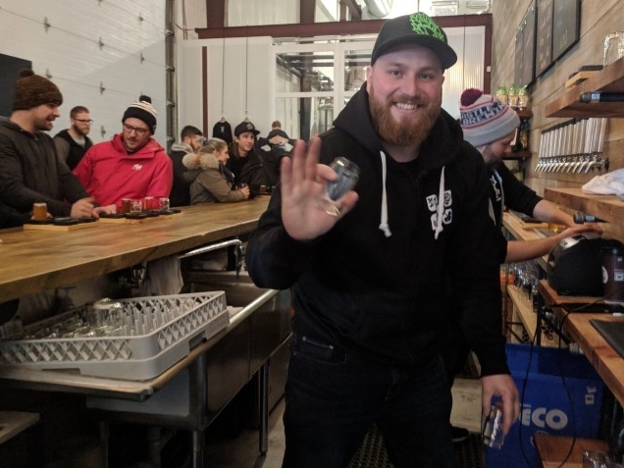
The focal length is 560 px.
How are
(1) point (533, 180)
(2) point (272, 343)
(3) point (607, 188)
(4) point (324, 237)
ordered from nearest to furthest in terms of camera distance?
(4) point (324, 237), (3) point (607, 188), (2) point (272, 343), (1) point (533, 180)

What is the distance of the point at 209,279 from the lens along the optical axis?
9.30ft

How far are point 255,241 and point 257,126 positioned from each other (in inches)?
337

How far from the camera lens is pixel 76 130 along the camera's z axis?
191 inches

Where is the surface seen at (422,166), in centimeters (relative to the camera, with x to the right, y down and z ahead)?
(28, -17, 142)

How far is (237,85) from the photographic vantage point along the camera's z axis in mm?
9429

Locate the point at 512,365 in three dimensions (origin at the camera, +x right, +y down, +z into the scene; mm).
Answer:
(791, 518, 2193)

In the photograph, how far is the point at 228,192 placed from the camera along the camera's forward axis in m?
4.33

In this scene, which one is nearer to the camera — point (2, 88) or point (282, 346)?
point (282, 346)

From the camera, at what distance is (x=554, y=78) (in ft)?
11.3

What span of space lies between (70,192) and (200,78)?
6651 mm

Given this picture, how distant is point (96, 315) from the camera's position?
1820 millimetres

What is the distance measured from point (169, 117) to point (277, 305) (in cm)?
756

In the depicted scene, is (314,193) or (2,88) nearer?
(314,193)

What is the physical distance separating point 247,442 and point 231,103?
7561 millimetres

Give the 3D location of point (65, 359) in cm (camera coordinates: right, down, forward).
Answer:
(-63, 32, 146)

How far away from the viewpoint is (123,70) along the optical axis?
791 cm

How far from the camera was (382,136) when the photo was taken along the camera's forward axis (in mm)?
1417

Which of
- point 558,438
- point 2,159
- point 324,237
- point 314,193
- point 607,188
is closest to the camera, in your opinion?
point 314,193

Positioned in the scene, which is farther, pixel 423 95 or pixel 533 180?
pixel 533 180

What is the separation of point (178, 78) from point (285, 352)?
7.53 meters

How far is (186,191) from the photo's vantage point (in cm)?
475

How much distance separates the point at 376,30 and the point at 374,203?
813cm
